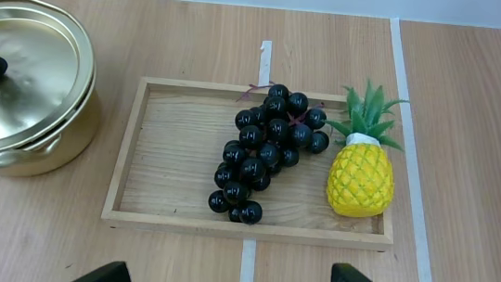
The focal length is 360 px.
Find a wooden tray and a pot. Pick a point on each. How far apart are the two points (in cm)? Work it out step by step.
Wooden tray: at (181, 126), depth ≈ 37.5 cm
Pot: at (34, 108), depth ≈ 30.2 cm
Difference in the image plane ≈ 10.7 cm
Depth difference = 37.5 − 30.2 = 7.3 cm
Total distance = √(difference in the image plane² + depth difference²) = √(10.7² + 7.3²) = 13.0 cm
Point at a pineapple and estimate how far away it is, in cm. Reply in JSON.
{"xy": [360, 185], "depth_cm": 29.6}
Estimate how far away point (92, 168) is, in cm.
36.0
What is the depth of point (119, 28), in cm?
43.7
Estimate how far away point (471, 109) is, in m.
0.41
